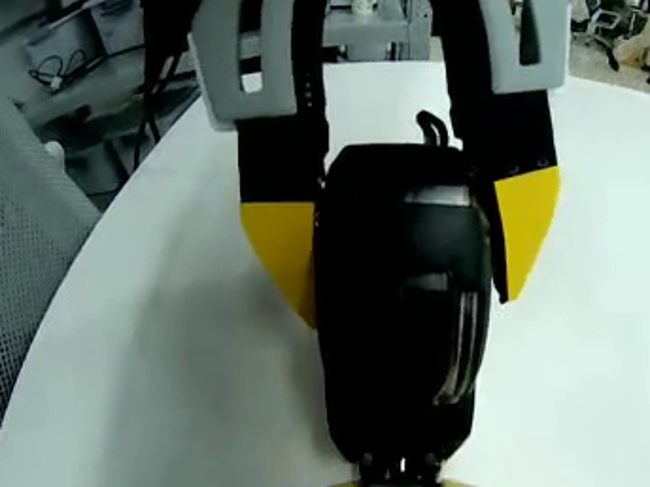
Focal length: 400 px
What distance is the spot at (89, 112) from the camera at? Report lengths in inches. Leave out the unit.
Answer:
53.9
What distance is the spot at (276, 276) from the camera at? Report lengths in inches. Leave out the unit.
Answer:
4.7
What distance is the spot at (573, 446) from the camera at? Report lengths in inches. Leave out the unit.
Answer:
4.4
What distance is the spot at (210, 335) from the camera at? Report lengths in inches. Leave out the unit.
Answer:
6.8
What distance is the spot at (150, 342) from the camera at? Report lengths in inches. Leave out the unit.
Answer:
6.9
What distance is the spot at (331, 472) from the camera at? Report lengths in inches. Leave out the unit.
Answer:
4.8
